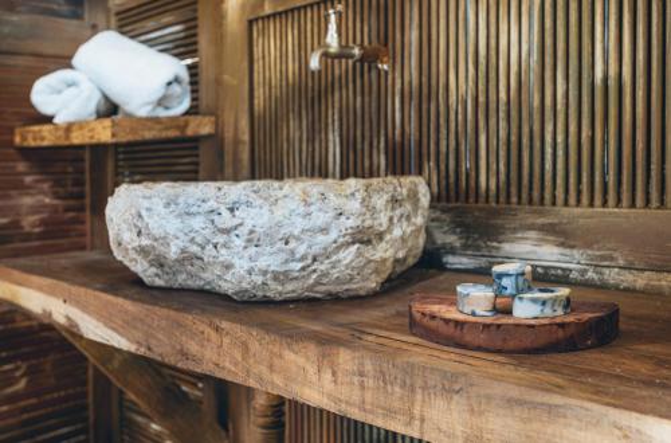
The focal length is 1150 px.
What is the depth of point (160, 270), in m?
1.677
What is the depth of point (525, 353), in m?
1.284
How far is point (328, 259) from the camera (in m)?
1.547
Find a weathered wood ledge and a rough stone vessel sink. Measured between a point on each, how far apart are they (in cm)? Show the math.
Weathered wood ledge: at (116, 132), depth ≈ 215.6 cm
Rough stone vessel sink: at (270, 234), depth ≈ 153.0 cm
Offset across the image ≈ 37.2 cm
Depth offset = 215.6 - 153.0 = 62.6 cm
Distance = √(offset across the image² + depth offset²) = √(37.2² + 62.6²) = 72.8 cm
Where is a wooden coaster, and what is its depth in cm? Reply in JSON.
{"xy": [514, 329], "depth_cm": 128.4}
